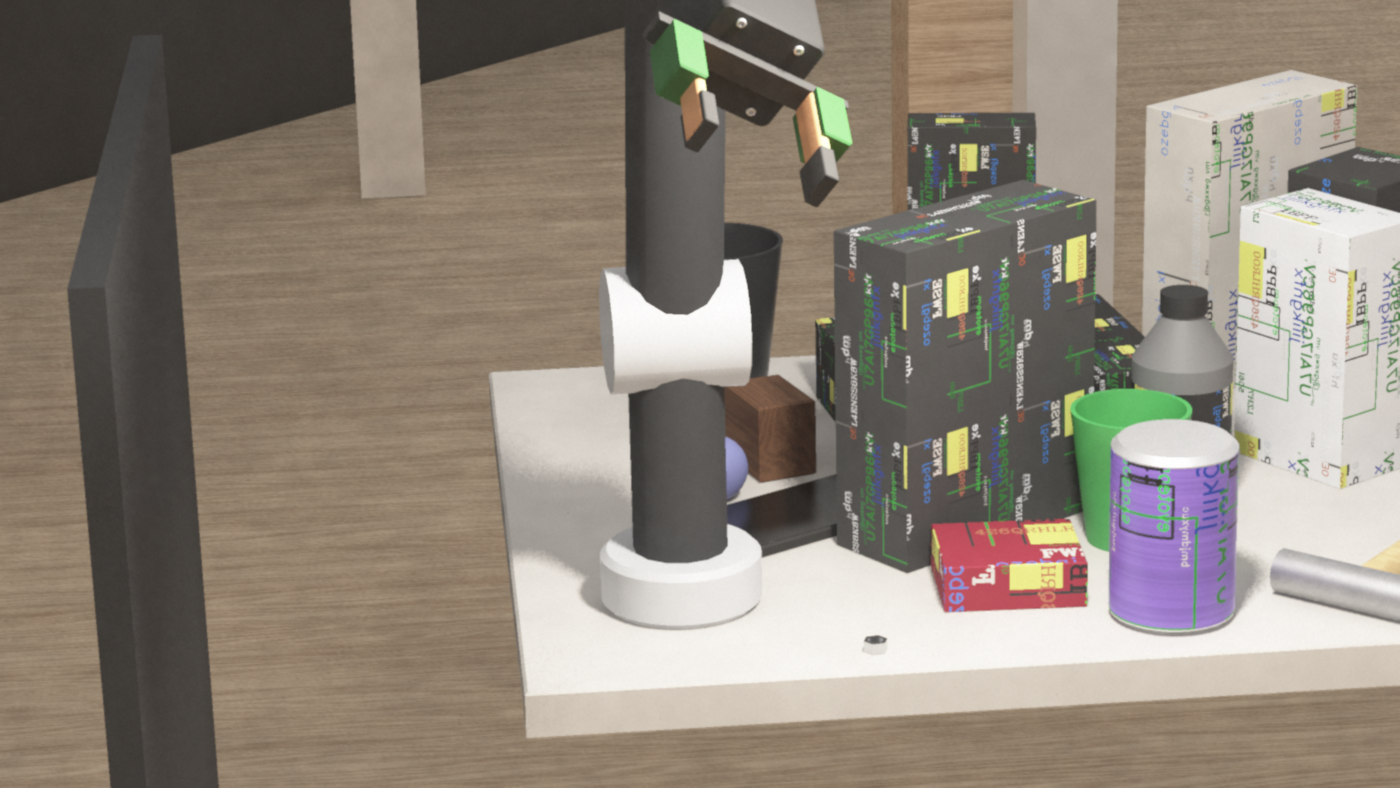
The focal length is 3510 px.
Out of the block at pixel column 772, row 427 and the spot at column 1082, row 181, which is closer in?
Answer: the block at pixel column 772, row 427
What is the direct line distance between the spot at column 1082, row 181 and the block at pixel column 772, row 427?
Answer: 1.53m
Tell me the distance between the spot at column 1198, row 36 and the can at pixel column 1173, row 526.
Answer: 4.51m
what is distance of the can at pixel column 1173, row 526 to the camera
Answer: 2.01m
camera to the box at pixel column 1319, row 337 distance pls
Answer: 2.24m
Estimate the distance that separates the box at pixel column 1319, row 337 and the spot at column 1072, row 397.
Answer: 0.17m
